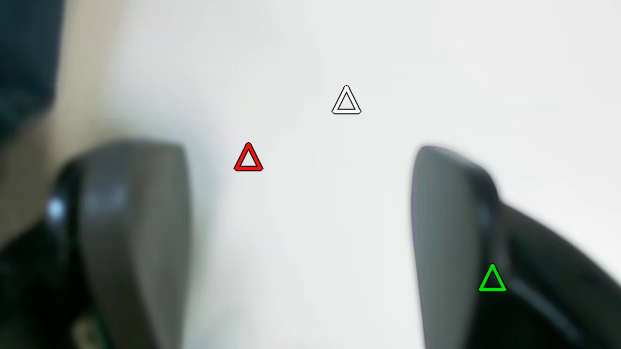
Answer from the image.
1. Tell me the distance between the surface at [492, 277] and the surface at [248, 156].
About 10.9 cm
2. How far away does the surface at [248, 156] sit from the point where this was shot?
About 17.7 cm
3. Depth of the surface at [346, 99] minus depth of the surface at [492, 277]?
About 10.3 cm
